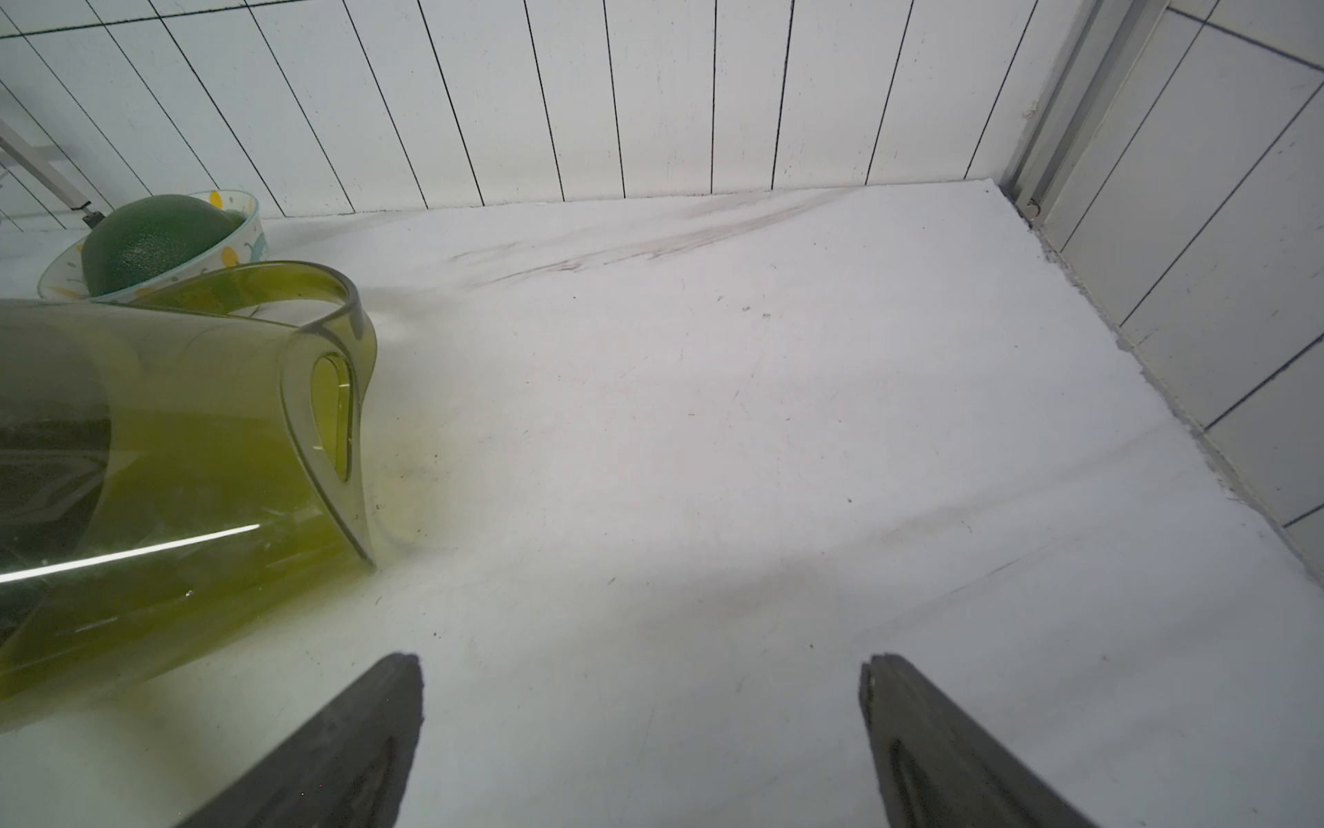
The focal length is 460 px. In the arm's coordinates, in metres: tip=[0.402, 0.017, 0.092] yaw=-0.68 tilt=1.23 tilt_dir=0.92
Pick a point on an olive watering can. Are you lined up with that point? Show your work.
Olive watering can: pixel (178, 467)
Where the gripper would land if lowered vertically: (665, 753)
Error right in the picture ≈ -0.143 m
Error up in the picture ≈ 0.054 m
Picture right, in the arm's axes = (cos(yaw), sin(yaw)) = (cos(-0.68), sin(-0.68)) = (0.778, -0.629)
Picture up, in the arm's axes = (-sin(yaw), cos(yaw)) = (0.629, 0.778)
Move = error right × picture right + error up × picture up = -0.143 × (0.778, -0.629) + 0.054 × (0.629, 0.778) = (-0.077, 0.132) m
Goal = tip + move = (0.402, 0.017) + (-0.077, 0.132) = (0.325, 0.149) m
Length of the move = √((-0.077)² + 0.132²) = 0.153 m
Lined up (within 0.02 m)? 0.153 ≥ 0.02, so no
